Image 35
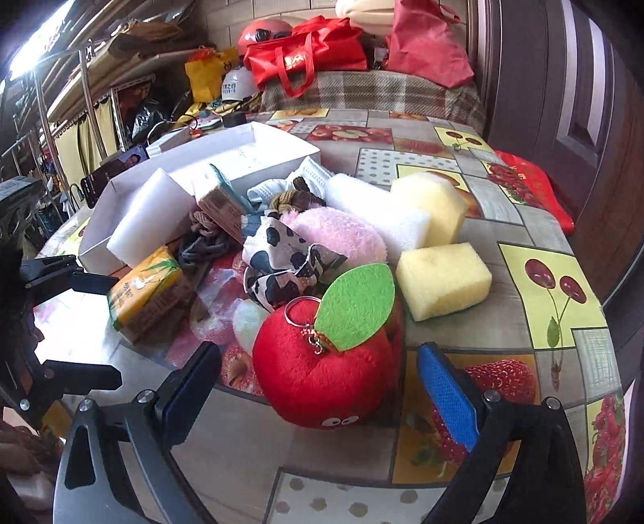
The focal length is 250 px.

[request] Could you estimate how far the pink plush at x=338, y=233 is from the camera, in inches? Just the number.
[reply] 6.1
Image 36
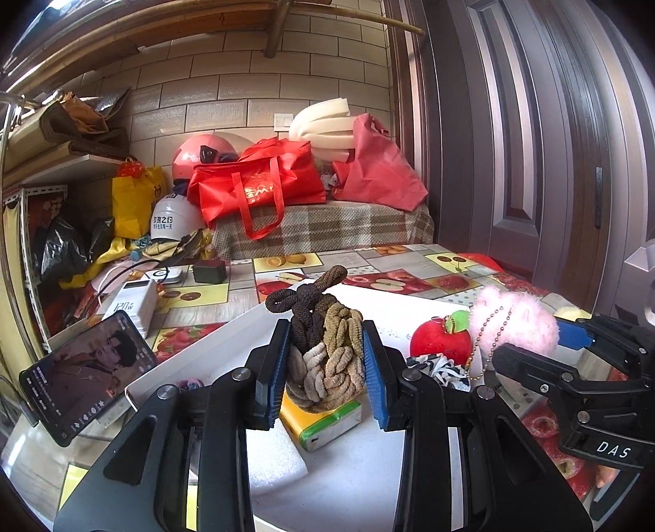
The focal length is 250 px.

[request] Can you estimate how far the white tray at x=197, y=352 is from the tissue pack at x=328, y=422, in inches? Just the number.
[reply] 5.5
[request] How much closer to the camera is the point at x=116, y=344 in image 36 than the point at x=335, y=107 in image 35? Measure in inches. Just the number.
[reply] 19.7
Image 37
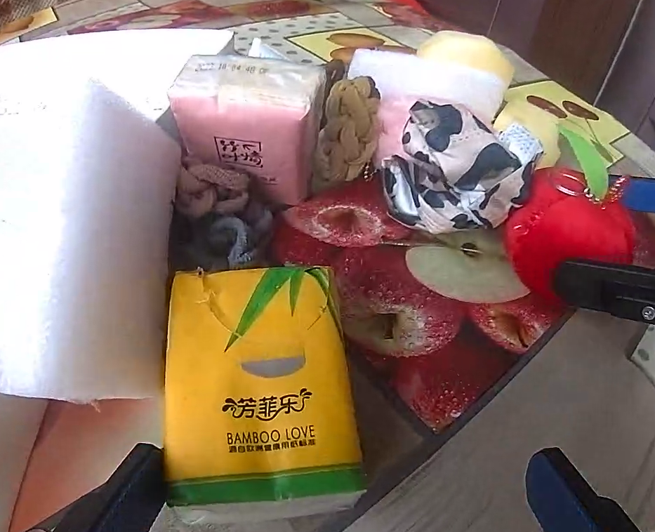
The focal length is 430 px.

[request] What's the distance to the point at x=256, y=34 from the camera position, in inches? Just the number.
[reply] 14.4
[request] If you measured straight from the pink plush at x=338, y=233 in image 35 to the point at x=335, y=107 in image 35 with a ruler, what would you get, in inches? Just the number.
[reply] 29.2
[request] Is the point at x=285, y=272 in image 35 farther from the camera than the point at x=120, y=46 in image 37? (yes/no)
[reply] no
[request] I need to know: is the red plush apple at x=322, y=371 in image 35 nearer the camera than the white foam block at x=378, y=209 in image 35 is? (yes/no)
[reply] yes
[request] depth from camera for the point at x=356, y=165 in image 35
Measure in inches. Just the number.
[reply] 12.8
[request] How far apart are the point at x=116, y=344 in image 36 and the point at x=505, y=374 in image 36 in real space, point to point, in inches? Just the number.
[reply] 12.5
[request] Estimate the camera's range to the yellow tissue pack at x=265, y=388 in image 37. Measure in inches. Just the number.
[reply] 4.3
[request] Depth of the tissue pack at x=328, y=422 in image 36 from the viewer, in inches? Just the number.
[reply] 6.0
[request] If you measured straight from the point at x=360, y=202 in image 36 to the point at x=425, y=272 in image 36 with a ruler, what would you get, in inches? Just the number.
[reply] 14.4
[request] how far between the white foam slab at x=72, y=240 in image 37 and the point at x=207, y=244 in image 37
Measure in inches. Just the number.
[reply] 2.4
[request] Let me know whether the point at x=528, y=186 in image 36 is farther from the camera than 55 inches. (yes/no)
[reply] no
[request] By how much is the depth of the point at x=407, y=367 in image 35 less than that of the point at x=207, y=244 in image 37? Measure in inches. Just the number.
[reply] 0.9
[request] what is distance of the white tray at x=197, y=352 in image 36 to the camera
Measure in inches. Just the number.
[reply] 8.3
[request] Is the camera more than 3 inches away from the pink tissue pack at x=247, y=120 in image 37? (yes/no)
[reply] yes
